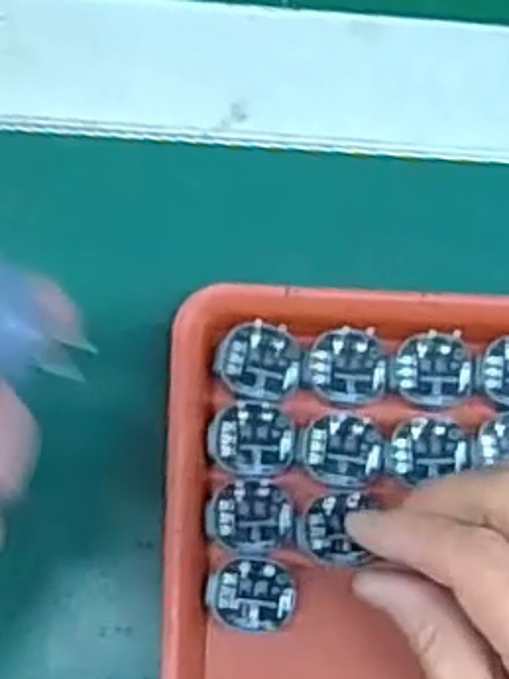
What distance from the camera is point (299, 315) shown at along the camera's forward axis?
1.256ft

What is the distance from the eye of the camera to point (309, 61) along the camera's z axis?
0.417 metres

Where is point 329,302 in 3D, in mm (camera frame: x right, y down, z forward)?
(25, -12, 383)

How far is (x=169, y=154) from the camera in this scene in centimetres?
53.3

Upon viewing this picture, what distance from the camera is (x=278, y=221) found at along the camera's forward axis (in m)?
0.542

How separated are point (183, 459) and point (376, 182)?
0.219 meters

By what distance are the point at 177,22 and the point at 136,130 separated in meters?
0.040

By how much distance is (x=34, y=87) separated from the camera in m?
0.415

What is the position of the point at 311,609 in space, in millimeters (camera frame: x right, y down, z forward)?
(19, 90, 372)

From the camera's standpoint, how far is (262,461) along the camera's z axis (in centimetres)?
37.7

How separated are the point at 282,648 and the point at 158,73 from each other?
0.668ft

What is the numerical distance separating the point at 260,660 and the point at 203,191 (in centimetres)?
24.2

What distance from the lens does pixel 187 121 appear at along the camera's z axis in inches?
16.35

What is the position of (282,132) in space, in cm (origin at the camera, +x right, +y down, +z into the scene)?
(1.1, -7.3, 41.6)

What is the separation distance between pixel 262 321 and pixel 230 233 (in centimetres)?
16.4

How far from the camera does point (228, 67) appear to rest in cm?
41.5

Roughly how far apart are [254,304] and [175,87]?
87 mm

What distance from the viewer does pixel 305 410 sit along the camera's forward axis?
0.381 m
